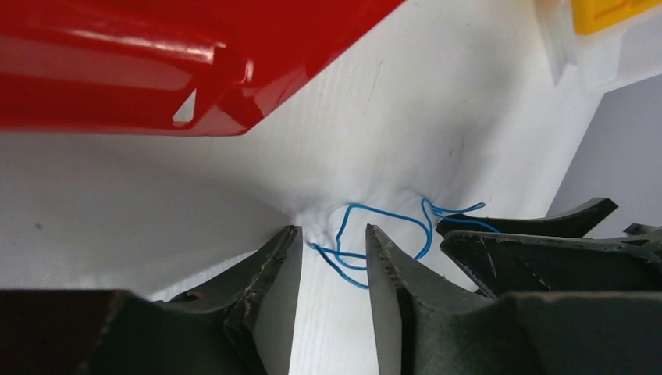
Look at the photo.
Could you estimate how far pixel (147,309) is from the camera? 3.7 cm
Is pixel (51,249) out past 13 cm from the camera? no
Say which is more distant from the camera: pixel (577,251) or pixel (606,62). pixel (606,62)
Which has the larger depth value, pixel (418,276) or pixel (537,107)? pixel (537,107)
Please tell me the depth of pixel (500,358) as seen from the camera. 3.4 cm
Pixel (500,358) is how far from pixel (51,249)? 11.1 cm
